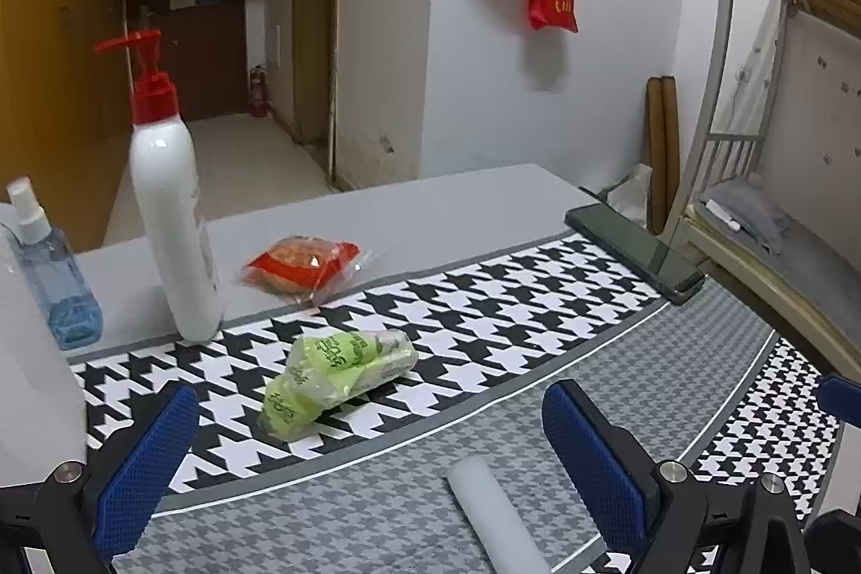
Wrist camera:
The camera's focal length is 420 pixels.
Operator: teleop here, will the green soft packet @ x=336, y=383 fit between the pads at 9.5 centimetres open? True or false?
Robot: True.
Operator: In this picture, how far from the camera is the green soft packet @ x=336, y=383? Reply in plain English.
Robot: Maybe 20.7 centimetres.
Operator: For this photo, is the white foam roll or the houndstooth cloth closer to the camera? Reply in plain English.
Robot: The white foam roll is the nearer one.
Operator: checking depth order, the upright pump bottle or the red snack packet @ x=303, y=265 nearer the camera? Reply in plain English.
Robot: The upright pump bottle.
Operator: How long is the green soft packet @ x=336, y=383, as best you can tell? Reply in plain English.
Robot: Roughly 8.7 centimetres at its longest.
